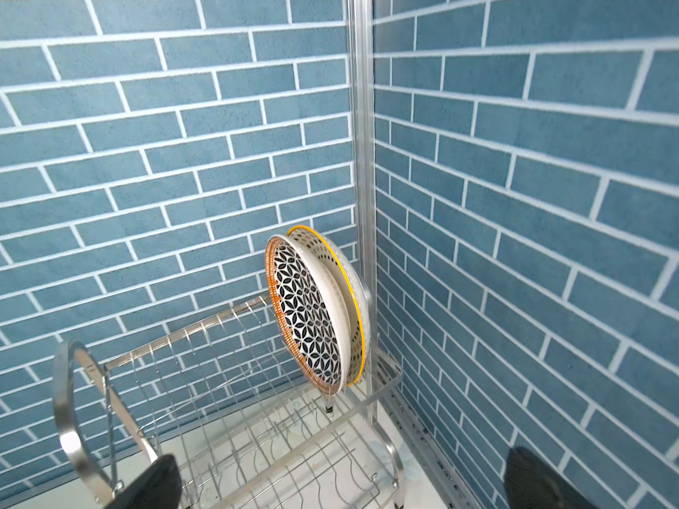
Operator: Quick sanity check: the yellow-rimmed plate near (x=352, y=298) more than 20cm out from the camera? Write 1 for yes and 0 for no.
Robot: 1
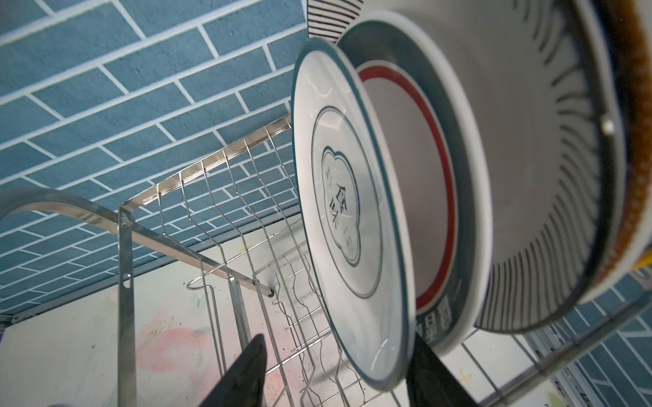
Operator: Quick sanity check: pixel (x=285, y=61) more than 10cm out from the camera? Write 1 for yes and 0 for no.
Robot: 1
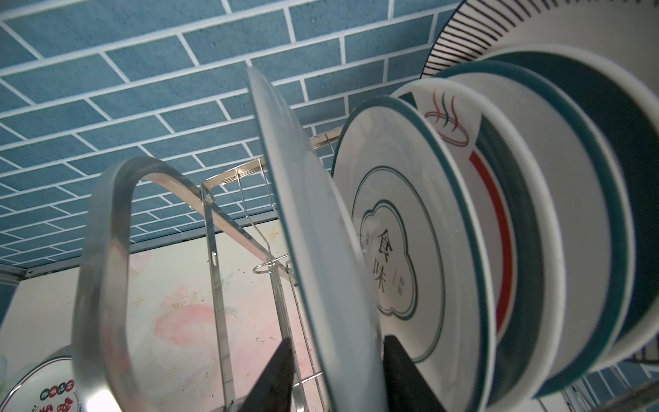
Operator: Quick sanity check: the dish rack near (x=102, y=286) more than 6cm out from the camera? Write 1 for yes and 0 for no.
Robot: 1
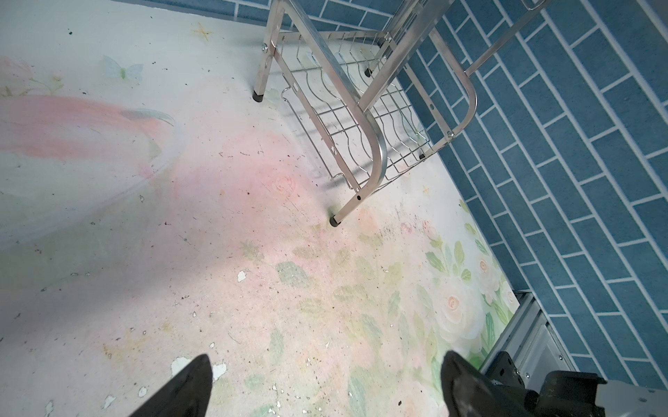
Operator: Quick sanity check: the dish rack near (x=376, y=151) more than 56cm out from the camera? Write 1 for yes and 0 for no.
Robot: 0
